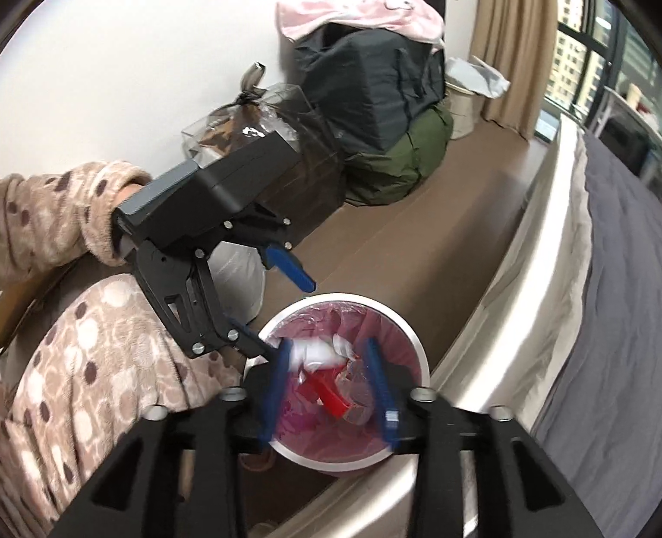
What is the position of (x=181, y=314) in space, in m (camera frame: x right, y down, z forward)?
(-0.099, 0.029, 0.153)

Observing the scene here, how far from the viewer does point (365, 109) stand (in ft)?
1.95

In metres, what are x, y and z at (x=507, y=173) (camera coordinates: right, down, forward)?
(0.885, -0.490, 1.062)

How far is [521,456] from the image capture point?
4.6 cm

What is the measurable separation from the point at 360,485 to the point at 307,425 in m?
0.17

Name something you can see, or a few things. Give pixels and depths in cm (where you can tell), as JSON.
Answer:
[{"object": "green bag", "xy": [406, 165], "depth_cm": 75.8}, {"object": "carton", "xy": [315, 353]}]

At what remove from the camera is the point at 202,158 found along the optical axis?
42.3 cm

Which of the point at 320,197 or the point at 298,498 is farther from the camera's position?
the point at 320,197

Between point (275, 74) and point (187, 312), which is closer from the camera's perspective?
point (187, 312)

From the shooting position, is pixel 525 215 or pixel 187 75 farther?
pixel 525 215

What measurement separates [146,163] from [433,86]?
915 mm

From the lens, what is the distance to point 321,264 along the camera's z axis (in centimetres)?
78.4

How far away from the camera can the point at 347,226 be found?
0.86m

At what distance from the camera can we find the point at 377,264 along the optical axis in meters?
0.78

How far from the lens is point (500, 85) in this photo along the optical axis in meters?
0.89

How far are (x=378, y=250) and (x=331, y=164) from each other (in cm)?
29.2

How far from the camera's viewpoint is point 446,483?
4.1 centimetres

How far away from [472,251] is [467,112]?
0.82m
